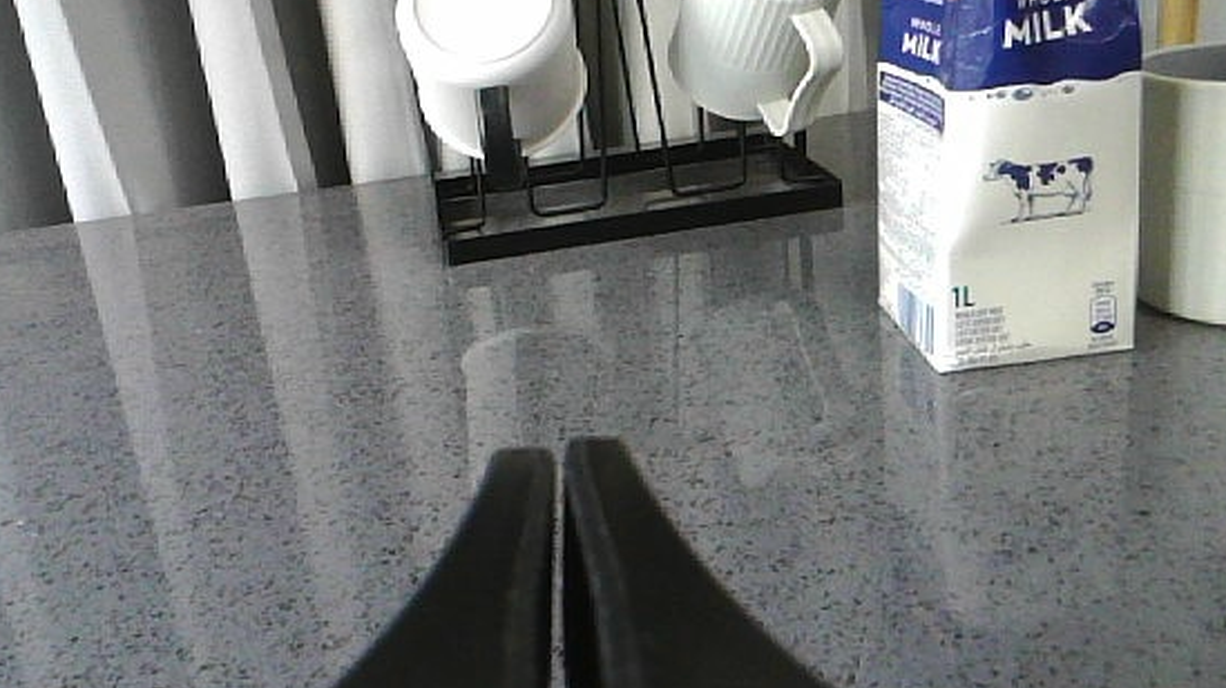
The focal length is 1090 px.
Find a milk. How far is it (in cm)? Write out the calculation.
Pixel: (1008, 86)
Opposite edges: (878, 87), (1140, 87)
Apparent size = 1140 - 878 = 262 px
Actual size ≈ 9.4 cm
Depth = focal length · actual size / apparent size = 1090 · 9.4 / 262 = 39.1 cm
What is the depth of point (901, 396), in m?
0.41
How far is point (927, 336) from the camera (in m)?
0.43
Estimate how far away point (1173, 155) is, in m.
0.42
